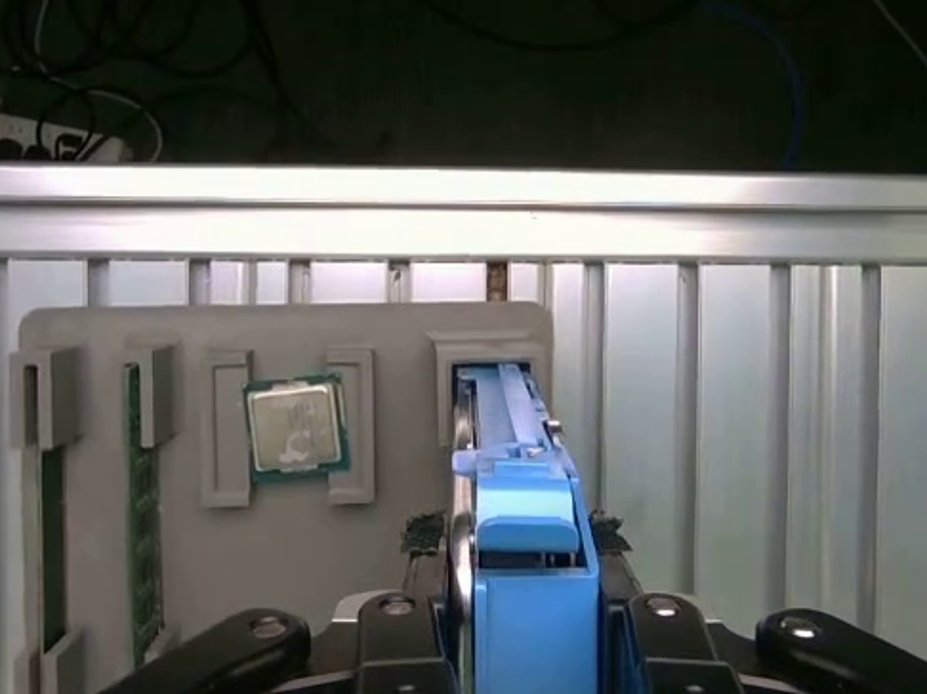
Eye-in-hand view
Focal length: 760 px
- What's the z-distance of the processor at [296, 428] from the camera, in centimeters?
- 28.4 centimeters
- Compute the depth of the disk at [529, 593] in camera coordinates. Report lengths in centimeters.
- 12.4 centimeters
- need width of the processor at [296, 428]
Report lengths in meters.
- 0.036 meters
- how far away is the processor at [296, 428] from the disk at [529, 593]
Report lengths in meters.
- 0.177 meters
